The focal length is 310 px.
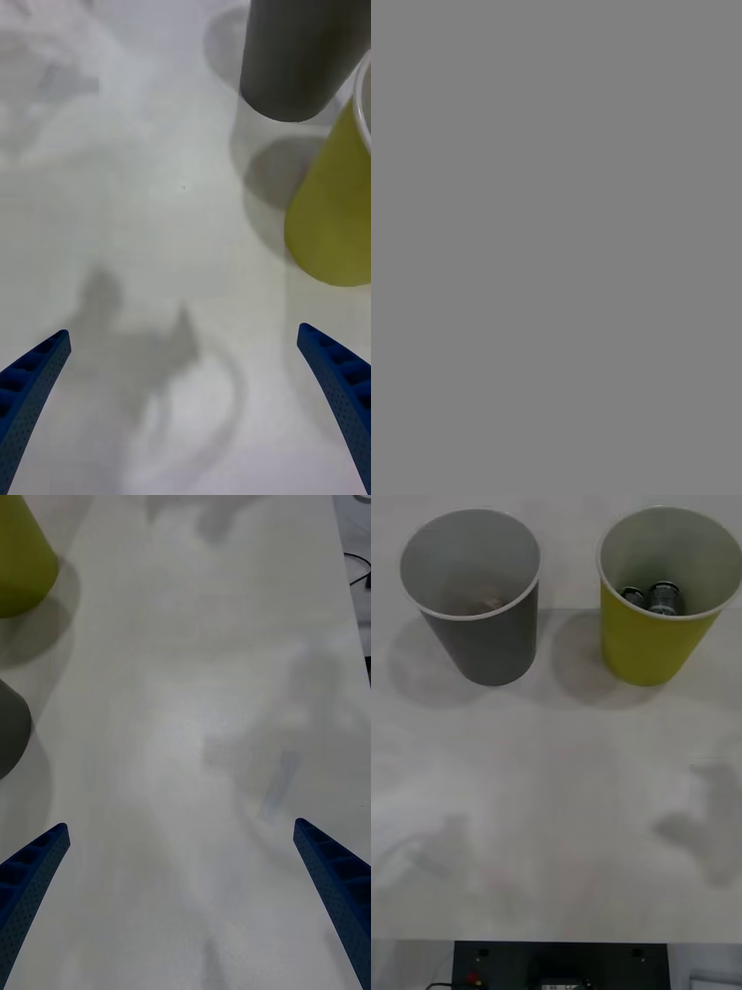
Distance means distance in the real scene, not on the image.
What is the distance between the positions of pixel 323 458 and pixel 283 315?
164 mm

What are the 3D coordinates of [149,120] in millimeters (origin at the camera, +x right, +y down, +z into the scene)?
(-52, -206, 481)

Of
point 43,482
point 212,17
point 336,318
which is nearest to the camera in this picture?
point 43,482

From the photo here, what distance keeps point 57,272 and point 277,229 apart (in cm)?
30.6

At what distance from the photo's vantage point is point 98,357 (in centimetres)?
36.6

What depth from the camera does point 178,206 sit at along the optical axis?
0.436 m

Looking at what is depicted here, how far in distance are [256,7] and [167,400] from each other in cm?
49.8

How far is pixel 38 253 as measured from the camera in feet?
1.317

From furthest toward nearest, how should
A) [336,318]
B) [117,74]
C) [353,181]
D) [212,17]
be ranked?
[212,17] > [117,74] > [336,318] > [353,181]

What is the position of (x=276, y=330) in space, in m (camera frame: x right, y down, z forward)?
(0.120, 0.103, 0.387)

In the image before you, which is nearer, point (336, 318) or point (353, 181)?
point (353, 181)

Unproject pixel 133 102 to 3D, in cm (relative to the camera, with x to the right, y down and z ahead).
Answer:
(-8.0, -23.9, 49.1)

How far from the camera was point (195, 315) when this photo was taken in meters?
0.388

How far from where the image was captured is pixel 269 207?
443mm

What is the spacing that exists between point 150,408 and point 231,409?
0.094m

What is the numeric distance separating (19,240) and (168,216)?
0.203m

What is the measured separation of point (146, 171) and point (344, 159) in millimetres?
280

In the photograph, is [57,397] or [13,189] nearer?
[57,397]

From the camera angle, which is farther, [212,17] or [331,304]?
[212,17]

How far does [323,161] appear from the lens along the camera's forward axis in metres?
0.287

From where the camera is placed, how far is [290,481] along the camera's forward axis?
0.334 m

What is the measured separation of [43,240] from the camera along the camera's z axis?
0.407m

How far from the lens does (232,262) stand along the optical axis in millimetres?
413
